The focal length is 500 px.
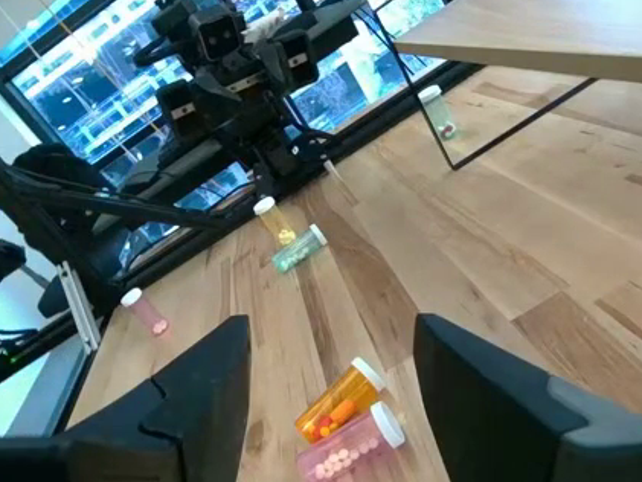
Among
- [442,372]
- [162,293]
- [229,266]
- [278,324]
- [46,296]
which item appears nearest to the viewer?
[442,372]

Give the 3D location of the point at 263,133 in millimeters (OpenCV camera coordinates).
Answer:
(-87, -159, 731)

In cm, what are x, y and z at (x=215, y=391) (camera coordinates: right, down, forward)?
(-1.5, 2.2, 7.1)

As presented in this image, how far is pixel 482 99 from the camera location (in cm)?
63.7

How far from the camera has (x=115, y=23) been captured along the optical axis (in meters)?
3.389

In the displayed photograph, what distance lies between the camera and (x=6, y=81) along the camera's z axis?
10.894ft

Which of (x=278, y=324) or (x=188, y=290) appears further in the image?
(x=188, y=290)

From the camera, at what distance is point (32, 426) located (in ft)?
1.815

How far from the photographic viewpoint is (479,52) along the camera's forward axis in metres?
0.310

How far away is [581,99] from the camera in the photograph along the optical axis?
494 mm

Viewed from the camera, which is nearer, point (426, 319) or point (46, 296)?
point (426, 319)

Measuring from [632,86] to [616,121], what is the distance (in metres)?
0.059

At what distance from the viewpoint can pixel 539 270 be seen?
343mm

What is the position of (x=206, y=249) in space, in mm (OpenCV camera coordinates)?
(-179, 13, 759)

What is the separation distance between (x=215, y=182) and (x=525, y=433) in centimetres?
101.9

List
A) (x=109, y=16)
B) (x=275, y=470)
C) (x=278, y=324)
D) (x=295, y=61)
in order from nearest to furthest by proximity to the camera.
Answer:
(x=275, y=470), (x=278, y=324), (x=295, y=61), (x=109, y=16)

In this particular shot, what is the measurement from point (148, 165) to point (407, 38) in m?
0.880

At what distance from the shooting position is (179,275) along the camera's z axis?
73.0 centimetres

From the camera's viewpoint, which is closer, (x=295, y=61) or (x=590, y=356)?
(x=590, y=356)

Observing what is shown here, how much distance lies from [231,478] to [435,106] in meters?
0.563

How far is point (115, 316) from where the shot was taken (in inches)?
29.15

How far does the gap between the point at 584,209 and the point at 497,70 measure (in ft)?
1.247

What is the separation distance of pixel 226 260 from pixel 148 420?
2.068ft
